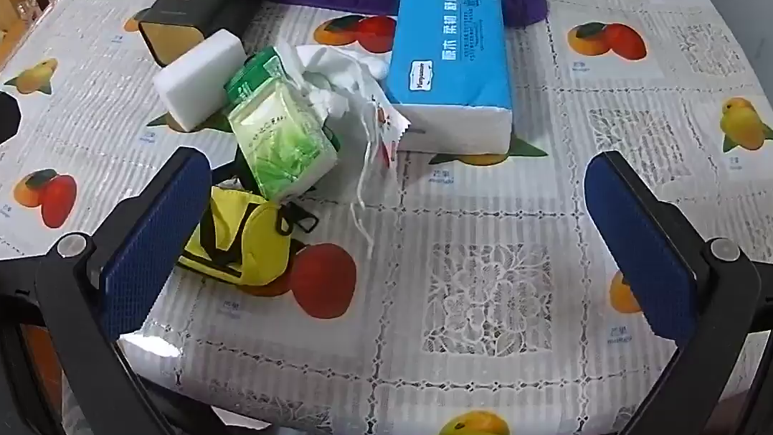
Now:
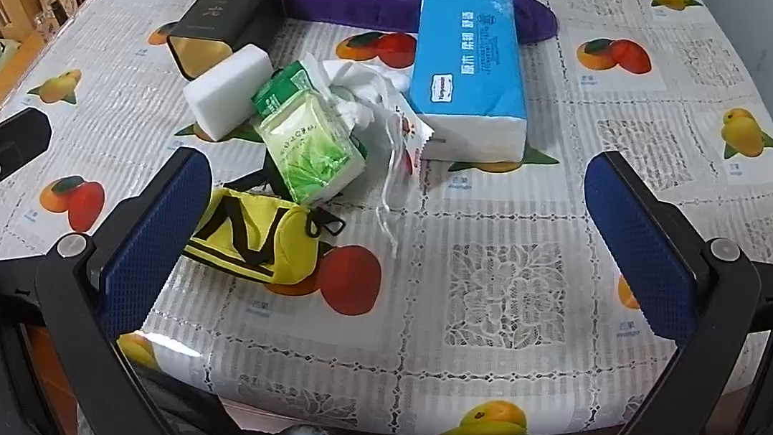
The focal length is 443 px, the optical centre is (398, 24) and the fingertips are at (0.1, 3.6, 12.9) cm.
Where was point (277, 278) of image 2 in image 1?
[245, 279]
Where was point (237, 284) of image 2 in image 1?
[207, 284]
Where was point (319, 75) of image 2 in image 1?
[292, 61]
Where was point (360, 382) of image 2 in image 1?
[333, 389]
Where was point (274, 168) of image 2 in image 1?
[243, 161]
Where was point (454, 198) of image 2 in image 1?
[434, 193]
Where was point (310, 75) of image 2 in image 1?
[283, 61]
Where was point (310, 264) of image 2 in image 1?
[281, 264]
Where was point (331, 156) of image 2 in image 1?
[301, 149]
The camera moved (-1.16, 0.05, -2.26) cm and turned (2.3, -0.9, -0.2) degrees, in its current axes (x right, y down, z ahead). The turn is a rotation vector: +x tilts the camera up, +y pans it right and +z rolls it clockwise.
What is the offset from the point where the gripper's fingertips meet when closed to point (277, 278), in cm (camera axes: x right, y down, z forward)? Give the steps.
Match in image 1: (245, 279)
Lens distortion: too large to triangulate
Depth by eye ~ 23.8 cm
Right of the camera ~ -7.7 cm
Down from the camera ~ 15.9 cm
Offset = (right, down, depth) - fingertips = (-7.7, 15.9, 23.8) - (0.1, 3.6, 12.9) = (-7.8, 12.3, 10.9) cm
Between the fingers? no
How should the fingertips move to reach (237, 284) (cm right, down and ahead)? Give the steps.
Match in image 1: (207, 284)
Lens distortion: too large to triangulate
Depth by eye ~ 25.6 cm
Right of the camera ~ -11.3 cm
Down from the camera ~ 18.2 cm
Offset = (right, down, depth) - fingertips = (-11.3, 18.2, 25.6) - (0.1, 3.6, 12.9) = (-11.4, 14.6, 12.7) cm
Between the fingers? no
